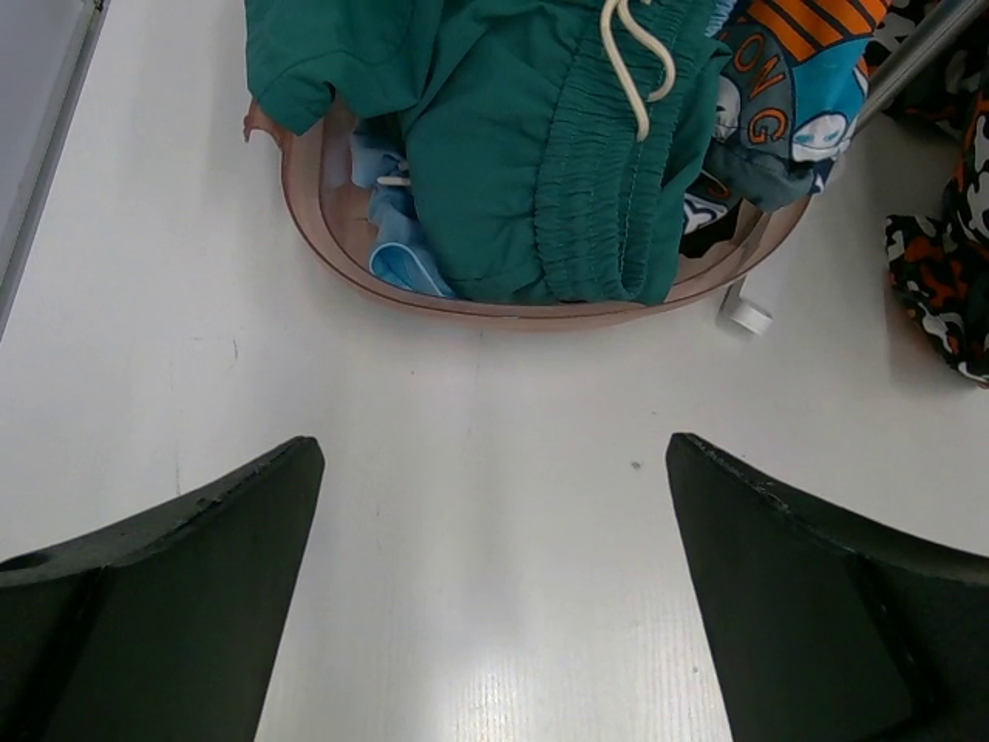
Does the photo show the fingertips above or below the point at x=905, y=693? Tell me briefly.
In the photo, the fingertips are above the point at x=905, y=693.
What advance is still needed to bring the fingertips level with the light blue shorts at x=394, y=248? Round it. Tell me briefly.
The light blue shorts at x=394, y=248: 8 in.
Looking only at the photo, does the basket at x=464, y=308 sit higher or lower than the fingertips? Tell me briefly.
The basket at x=464, y=308 is higher in the photo.
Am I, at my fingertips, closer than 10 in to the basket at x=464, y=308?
Yes
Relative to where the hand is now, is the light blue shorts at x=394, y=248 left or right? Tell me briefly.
Confirmed: left.
